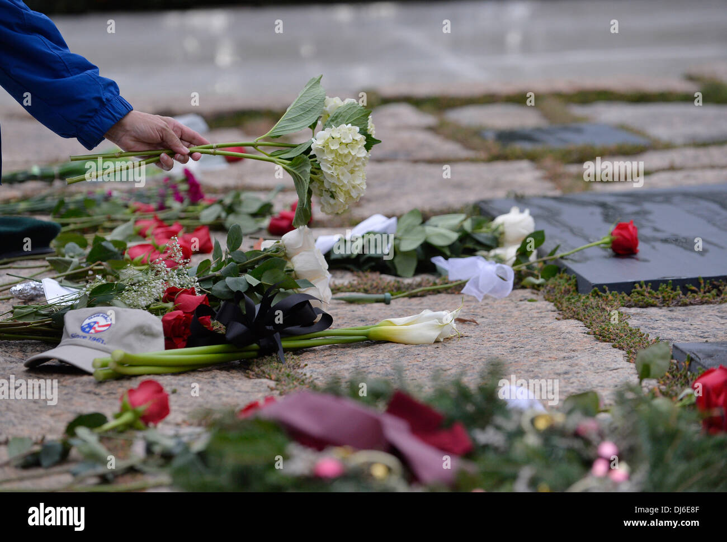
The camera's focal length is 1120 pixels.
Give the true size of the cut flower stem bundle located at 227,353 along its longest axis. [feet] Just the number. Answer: 1.9
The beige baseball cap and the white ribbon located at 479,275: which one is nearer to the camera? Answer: beige baseball cap
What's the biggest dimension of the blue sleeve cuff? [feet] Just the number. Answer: 0.3
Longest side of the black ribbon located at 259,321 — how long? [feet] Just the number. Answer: 0.7
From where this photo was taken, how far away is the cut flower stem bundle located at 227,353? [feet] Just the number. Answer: 5.7
